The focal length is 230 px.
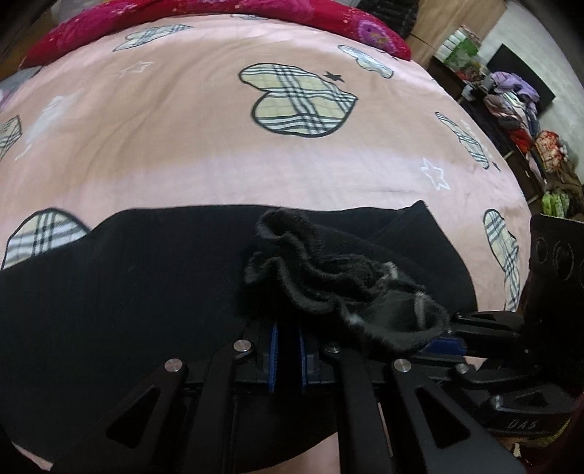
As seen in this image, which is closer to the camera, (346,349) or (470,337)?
(346,349)

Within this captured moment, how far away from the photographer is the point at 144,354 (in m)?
0.097

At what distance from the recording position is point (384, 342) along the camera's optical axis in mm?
77

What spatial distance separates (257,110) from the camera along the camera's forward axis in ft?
0.767

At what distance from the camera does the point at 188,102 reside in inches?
8.74

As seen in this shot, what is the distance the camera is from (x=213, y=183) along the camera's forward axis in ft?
0.576

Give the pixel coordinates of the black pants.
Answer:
[128,292]

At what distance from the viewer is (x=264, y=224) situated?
114 millimetres

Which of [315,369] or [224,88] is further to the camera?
[224,88]

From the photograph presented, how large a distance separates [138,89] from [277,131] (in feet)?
0.774

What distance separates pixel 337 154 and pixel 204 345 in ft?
0.718

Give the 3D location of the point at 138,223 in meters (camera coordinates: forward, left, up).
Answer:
(0.126, 0.099, 0.014)

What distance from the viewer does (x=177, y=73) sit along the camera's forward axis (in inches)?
9.64

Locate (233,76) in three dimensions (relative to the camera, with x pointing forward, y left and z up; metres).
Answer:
(0.264, 0.082, 0.256)

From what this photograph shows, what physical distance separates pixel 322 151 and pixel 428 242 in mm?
141

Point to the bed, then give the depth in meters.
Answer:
(183, 175), 0.174 meters

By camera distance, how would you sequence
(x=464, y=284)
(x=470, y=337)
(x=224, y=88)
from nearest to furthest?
(x=470, y=337) → (x=464, y=284) → (x=224, y=88)

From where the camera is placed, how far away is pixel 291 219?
111 millimetres

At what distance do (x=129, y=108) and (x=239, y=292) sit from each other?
284 millimetres
